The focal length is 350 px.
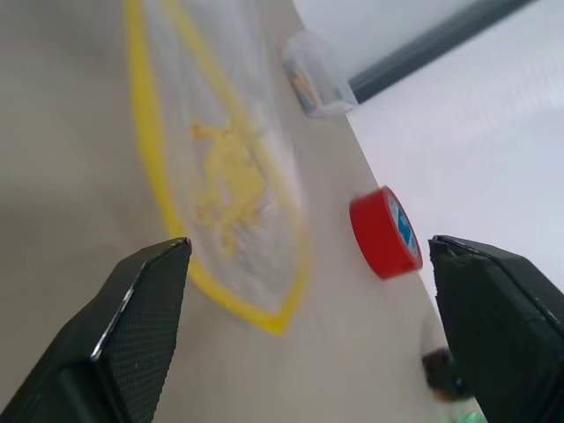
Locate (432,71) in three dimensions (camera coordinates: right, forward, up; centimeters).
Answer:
(33.4, 74.0, 30.3)

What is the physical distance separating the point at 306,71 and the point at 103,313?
432mm

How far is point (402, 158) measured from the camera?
749 mm

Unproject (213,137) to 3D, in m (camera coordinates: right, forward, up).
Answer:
(-0.043, 0.235, 0.051)

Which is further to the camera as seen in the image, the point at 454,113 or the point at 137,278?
the point at 454,113

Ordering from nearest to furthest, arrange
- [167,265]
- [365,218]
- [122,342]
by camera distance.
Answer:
[122,342]
[167,265]
[365,218]

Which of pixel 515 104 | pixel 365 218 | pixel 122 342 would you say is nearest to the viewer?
pixel 122 342

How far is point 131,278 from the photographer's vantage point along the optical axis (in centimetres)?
6.8

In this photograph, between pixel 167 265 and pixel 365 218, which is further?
pixel 365 218

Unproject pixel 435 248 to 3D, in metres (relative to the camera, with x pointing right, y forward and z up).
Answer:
(0.044, 0.096, -0.010)

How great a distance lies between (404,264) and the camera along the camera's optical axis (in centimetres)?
40.4

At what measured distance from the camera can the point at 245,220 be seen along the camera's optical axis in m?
0.226

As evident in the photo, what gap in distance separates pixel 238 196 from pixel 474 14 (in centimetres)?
76.9

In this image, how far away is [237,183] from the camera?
0.777 feet

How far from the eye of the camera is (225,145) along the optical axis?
244 mm

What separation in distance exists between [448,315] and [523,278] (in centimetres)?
2.7

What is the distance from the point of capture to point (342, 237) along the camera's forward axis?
378 millimetres

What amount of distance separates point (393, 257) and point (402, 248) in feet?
0.051

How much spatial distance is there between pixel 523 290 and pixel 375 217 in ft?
1.160

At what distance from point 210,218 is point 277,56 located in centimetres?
33.6

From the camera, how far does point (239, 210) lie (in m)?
0.225

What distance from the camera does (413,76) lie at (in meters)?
0.755
